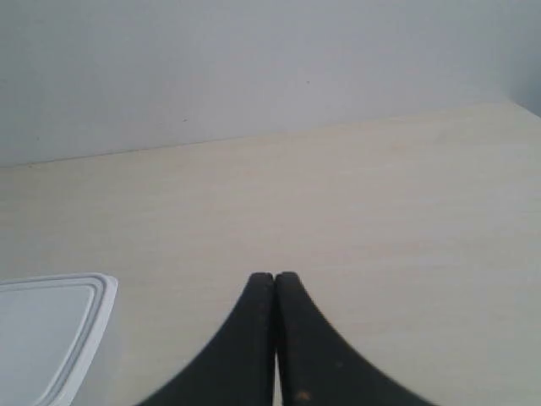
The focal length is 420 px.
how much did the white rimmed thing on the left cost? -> Can't tell from a photo
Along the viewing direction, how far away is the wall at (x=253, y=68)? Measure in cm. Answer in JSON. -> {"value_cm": 64.7}
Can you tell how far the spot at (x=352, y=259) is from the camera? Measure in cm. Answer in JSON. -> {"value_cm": 41.4}
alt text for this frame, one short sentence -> A black gripper points over a mostly bare, pale wood-look surface with a white rimmed object at the lower left.
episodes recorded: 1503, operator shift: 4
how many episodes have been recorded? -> 1503 episodes
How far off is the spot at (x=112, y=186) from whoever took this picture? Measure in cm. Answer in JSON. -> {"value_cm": 60.7}
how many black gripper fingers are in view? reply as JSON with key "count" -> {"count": 2}
